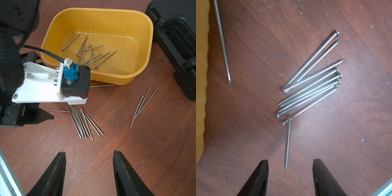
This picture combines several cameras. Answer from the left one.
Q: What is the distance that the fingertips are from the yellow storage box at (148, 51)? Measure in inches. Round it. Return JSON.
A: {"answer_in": 8}
